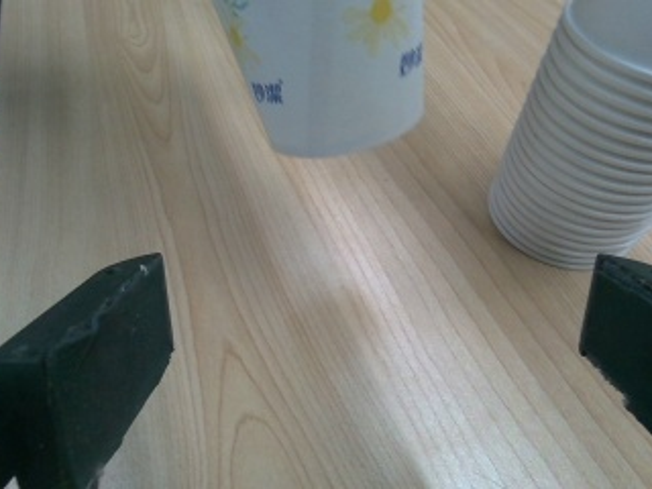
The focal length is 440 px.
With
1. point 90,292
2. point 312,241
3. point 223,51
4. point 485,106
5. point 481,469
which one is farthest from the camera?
point 223,51

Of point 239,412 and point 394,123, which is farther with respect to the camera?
point 239,412

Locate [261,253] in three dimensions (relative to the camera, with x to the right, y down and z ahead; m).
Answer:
(-0.031, 0.004, 0.213)

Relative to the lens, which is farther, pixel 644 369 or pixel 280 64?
pixel 280 64

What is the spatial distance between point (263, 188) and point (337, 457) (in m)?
0.14

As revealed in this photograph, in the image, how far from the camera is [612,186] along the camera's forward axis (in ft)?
0.54

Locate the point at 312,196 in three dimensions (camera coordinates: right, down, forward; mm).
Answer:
(-7, -25, 235)

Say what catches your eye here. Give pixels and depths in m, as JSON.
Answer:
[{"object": "flowered cup", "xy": [333, 70], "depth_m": 0.117}]

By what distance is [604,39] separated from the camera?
13.8cm

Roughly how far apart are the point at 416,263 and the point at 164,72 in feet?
0.74

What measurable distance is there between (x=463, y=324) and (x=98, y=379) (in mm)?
154

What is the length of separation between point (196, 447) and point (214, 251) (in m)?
0.09

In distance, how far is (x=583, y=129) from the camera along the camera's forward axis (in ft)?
0.51

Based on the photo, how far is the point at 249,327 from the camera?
19.0 centimetres

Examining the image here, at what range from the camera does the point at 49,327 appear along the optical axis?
0.06 metres

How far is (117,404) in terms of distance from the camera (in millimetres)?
71

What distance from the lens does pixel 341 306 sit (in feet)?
0.64

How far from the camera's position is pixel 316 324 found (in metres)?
0.19
